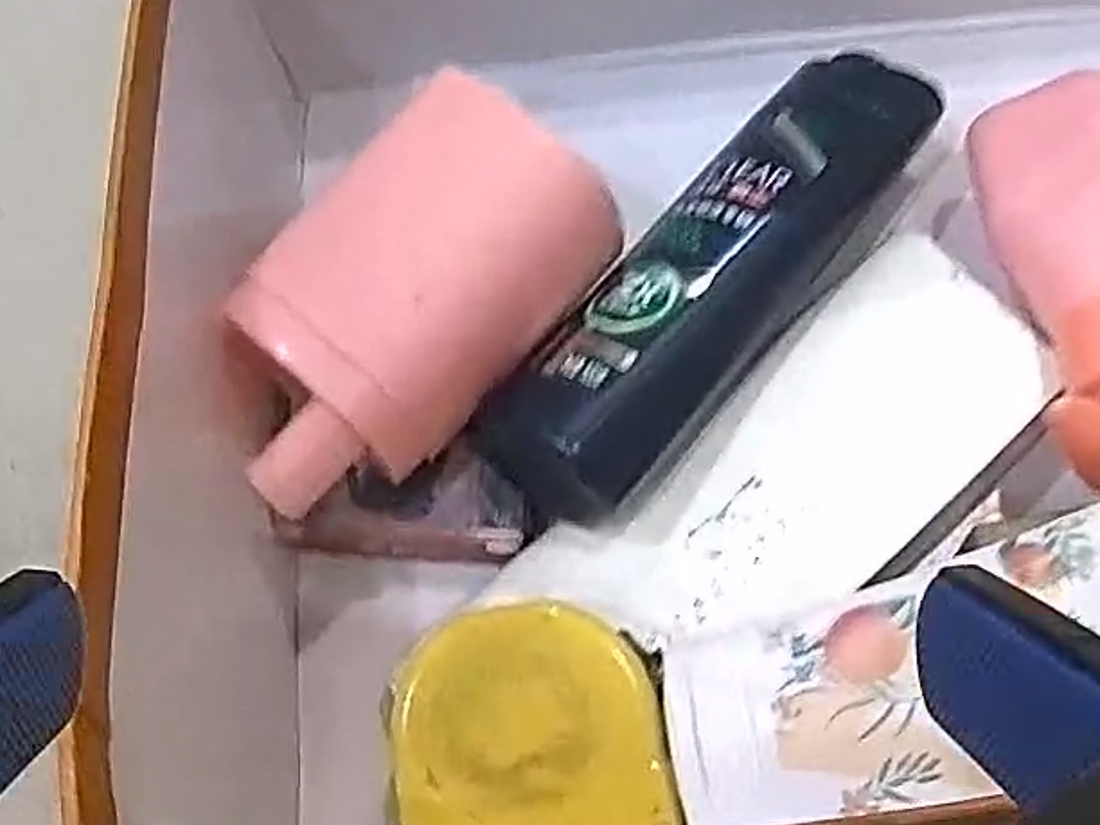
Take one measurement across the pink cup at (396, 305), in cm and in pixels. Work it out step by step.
Real size ~ 5.1 cm
Endpoints: (299, 217), (488, 389)
Apparent size = sqrt((488 - 299)**2 + (389 - 217)**2) = 256 px
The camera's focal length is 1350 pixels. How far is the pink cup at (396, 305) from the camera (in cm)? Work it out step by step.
Depth = focal length * real size / apparent size = 1350 * 5.1 / 256 = 26.9 cm
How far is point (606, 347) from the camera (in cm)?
27.4
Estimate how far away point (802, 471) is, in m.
0.27
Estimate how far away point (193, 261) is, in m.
0.26
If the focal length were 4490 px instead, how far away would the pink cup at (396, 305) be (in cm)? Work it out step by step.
Depth = focal length * real size / apparent size = 4490 * 5.1 / 256 = 89.4 cm
